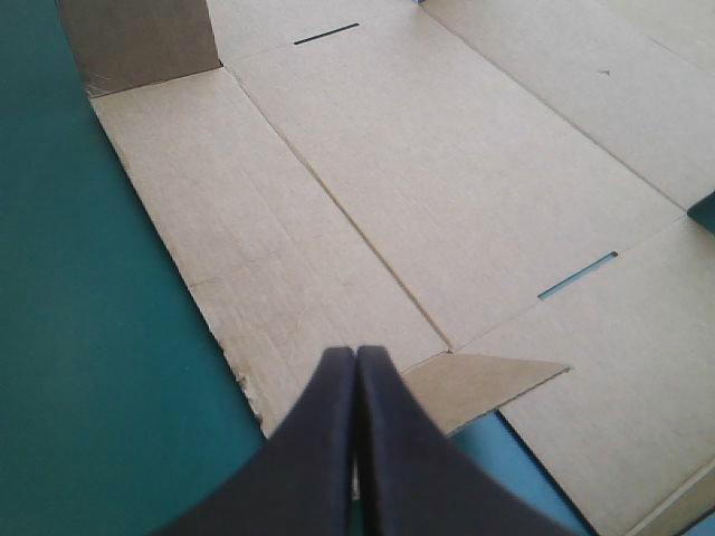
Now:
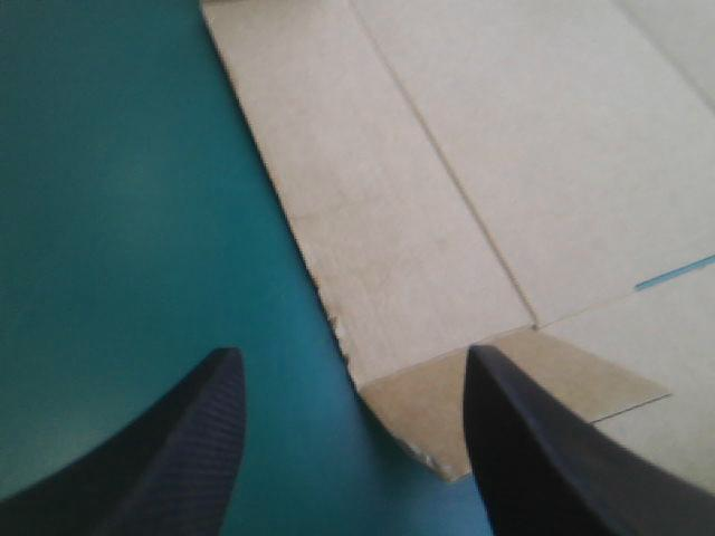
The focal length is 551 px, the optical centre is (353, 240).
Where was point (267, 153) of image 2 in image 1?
[163, 225]
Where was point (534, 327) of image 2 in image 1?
[449, 352]
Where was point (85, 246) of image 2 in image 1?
out of view
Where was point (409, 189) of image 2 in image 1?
[309, 238]
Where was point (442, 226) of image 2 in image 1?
[346, 268]
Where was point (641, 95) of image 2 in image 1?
[514, 128]
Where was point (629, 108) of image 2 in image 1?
[505, 141]
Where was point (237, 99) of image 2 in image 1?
[130, 180]
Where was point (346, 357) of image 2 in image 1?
[259, 417]
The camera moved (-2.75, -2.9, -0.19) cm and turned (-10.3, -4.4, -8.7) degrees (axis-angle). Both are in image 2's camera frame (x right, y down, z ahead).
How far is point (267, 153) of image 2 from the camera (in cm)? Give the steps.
In image 1: (163, 225)
Lens distortion: small
With the camera's turn undone = (163, 225) rotated by (10.3, 4.4, 8.7) degrees = (217, 100)
Parallax in y = 100 - 153 = -53 px
Pixels from centre = 100 - 240 = -140 px
Depth = (focal length * move down - pixels from centre * move ahead) / parallax = (551 * (-2.9) - (-140) * (-0.19)) / (-53) = (-1597.9 - 26.6) / (-53) = -1624.5 / (-53) = 30.7 cm
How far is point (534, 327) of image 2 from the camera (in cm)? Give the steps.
In image 1: (449, 352)
Lens distortion: small
With the camera's turn undone = (449, 352) rotated by (10.3, 4.4, 8.7) degrees = (480, 269)
Parallax in y = 269 - 327 = -58 px
Pixels from centre = 269 - 240 = 29 px
Depth = (focal length * move down - pixels from centre * move ahead) / parallax = (551 * (-2.9) - 29 * (-0.19)) / (-58) = (-1597.9 - (-5.51)) / (-58) = -1592.39 / (-58) = 27.5 cm
